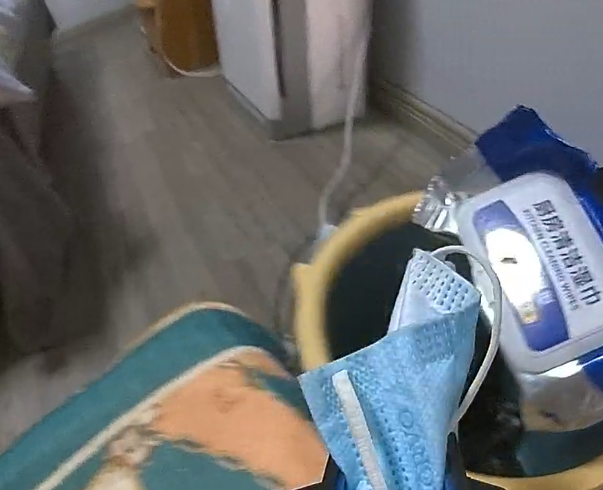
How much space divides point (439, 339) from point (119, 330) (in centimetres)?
63.4

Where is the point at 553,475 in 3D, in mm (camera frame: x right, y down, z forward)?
(129, 118, 190)

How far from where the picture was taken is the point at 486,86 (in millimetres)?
734

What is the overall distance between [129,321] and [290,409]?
469 millimetres

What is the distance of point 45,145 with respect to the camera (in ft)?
3.979

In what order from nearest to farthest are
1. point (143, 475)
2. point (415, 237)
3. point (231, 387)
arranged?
point (143, 475)
point (231, 387)
point (415, 237)

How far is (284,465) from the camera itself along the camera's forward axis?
23.8cm

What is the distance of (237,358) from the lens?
300mm

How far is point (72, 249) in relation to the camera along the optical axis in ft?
2.667

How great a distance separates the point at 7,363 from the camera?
24.90 inches

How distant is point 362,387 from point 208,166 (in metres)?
0.898

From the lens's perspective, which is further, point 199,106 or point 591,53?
point 199,106

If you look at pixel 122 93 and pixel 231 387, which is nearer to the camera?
pixel 231 387

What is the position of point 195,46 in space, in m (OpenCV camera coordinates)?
(-0.369, -0.657, 1.387)

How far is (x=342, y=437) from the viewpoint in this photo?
97 millimetres

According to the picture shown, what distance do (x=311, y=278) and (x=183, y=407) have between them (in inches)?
4.67

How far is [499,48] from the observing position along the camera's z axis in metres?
0.668

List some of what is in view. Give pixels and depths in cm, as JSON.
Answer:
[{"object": "patterned rug", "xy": [158, 435], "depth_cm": 26.0}, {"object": "crumpled blue face mask", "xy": [397, 406], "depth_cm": 9.7}]
